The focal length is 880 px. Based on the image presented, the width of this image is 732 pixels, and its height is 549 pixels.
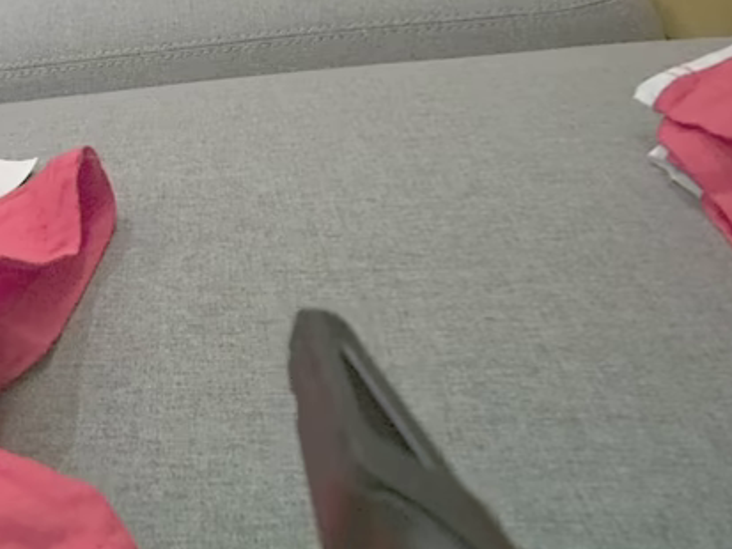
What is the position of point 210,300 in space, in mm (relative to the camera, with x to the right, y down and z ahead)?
(-44, 7, 250)

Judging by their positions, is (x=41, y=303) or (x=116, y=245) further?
(x=116, y=245)

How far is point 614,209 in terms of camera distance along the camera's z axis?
0.980 feet

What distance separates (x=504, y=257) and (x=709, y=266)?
5.3 centimetres

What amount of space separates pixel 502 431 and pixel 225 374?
0.07 m

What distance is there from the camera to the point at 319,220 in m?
0.29

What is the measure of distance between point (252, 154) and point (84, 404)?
143 millimetres

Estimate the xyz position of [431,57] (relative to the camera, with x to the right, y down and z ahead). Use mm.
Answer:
(39, -139, 596)

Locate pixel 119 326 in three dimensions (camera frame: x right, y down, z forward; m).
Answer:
(-0.067, 0.015, 0.238)

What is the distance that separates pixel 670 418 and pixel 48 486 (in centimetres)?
14.3

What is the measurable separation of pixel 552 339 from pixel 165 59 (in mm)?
398

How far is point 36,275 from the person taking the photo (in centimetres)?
23.1

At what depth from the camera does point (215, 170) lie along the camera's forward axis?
1.039 feet

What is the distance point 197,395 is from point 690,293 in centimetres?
13.5

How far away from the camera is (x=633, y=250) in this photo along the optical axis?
280 millimetres

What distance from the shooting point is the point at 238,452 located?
8.08 inches

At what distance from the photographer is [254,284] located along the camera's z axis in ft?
0.84

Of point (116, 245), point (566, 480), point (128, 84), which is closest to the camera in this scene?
point (566, 480)

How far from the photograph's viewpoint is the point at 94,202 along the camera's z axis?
276 mm

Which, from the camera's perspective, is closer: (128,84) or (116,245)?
(116,245)

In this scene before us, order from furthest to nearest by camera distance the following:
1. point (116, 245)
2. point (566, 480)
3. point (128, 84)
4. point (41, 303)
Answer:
point (128, 84) → point (116, 245) → point (41, 303) → point (566, 480)

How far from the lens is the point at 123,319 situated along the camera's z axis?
0.790 feet
